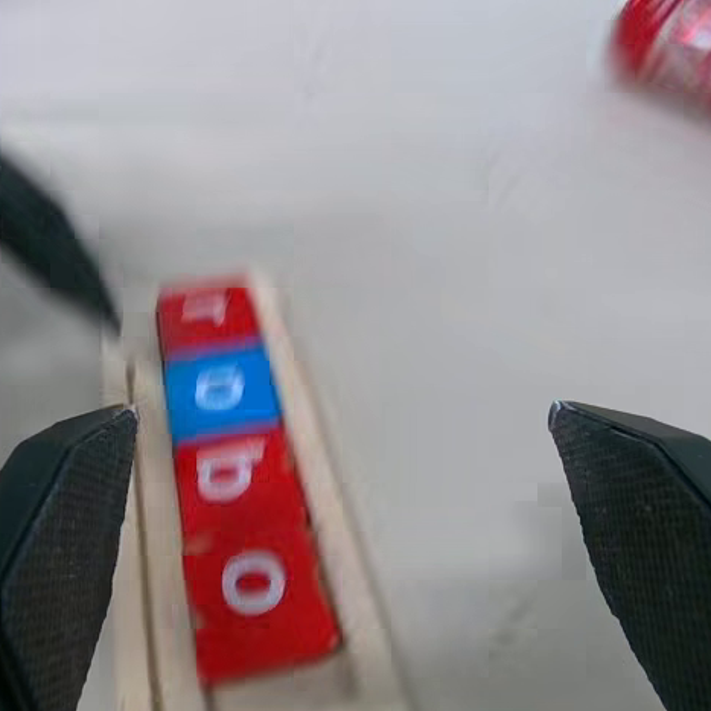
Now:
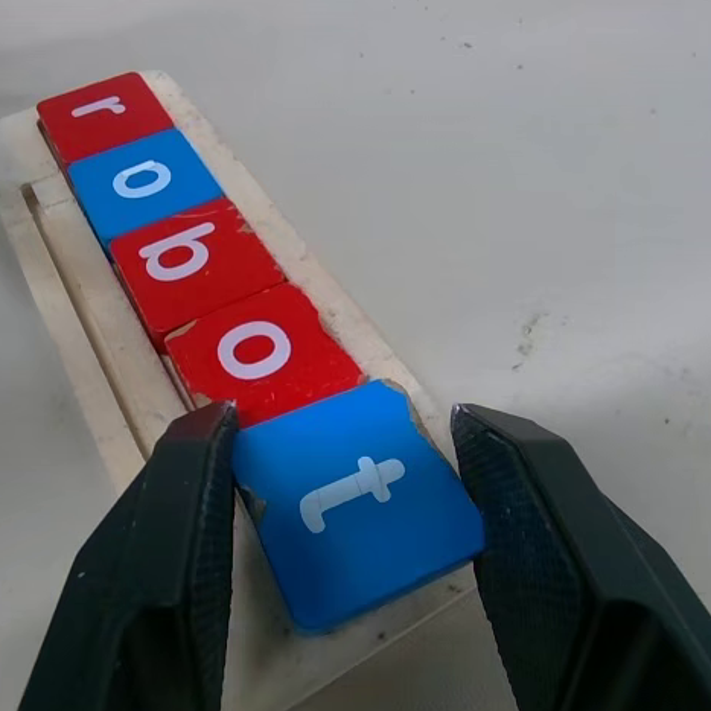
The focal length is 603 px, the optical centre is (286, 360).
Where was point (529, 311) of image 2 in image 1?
[525, 605]
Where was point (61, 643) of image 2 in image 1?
on the gripper
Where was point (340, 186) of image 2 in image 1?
[392, 428]
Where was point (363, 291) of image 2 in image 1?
[381, 542]
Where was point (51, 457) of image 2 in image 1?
hidden
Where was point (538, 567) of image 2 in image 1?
on the gripper
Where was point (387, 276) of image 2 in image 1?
[407, 532]
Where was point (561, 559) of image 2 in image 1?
on the gripper
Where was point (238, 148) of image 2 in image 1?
[316, 366]
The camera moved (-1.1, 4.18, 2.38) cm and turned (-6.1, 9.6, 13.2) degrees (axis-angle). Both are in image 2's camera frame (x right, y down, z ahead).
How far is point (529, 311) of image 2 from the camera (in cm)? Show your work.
Match in image 1: (525, 605)
Lens distortion: small
Without the rotation = (525, 605) rotated by (6.1, -9.6, -13.2) degrees = (447, 478)
Parallax in y = 478 − 311 = 167 px
Pixels from centre = 478 − 360 = 118 px
Depth = (focal length × move down − pixels from centre × move ahead) ÷ parallax = (603 × 4.18 − 118 × 2.38) ÷ 167 = (2520.54 − 280.84) ÷ 167 = 2239.7 ÷ 167 = 13.4 cm
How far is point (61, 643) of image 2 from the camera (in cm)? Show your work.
Match in image 1: it moves with the camera, so can't triangulate
Depth ≈ 5.8 cm
